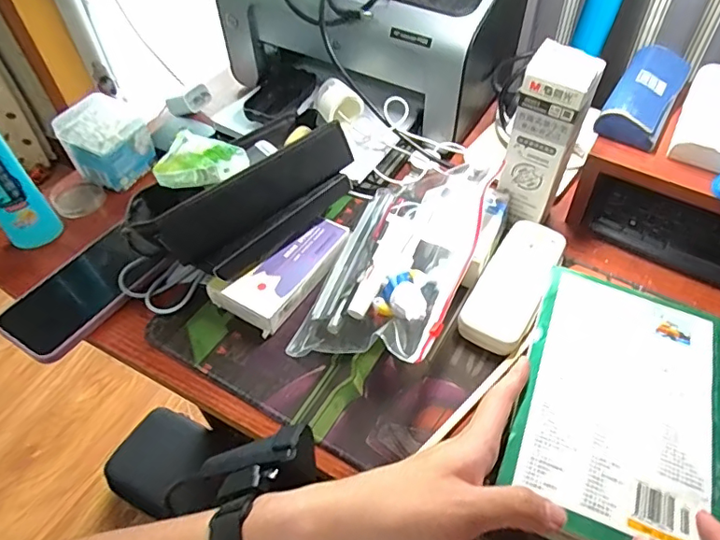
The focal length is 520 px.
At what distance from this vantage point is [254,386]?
0.458 metres

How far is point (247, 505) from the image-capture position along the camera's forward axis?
0.327m

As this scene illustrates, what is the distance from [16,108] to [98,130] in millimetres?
1225

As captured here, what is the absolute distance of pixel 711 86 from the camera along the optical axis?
1.787 feet

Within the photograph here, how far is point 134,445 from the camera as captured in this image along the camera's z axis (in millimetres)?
1120

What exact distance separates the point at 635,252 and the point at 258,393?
415mm

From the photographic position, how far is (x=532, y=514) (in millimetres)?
276

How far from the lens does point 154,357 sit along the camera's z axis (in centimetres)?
47.5

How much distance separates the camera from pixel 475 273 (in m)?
0.495

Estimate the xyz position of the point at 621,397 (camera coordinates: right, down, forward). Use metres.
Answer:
(0.195, 0.095, 0.372)

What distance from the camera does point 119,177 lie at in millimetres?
600

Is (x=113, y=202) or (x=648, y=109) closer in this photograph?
(x=648, y=109)

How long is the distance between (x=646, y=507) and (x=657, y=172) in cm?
31.4

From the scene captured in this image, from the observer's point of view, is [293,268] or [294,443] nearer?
[294,443]

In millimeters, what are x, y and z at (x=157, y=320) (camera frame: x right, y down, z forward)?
(-189, 48, 503)

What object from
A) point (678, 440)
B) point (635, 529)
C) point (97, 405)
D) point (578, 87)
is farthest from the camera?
point (97, 405)

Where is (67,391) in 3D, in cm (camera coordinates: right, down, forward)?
(-68.3, 28.6, 127.2)

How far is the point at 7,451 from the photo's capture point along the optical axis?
1.190 m

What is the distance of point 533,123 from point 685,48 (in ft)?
1.050

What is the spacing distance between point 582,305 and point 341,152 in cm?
27.6

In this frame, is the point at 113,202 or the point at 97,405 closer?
the point at 113,202

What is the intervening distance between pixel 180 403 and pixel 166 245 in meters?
0.857

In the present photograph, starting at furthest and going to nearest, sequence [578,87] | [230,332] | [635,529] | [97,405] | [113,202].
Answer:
[97,405]
[113,202]
[230,332]
[578,87]
[635,529]
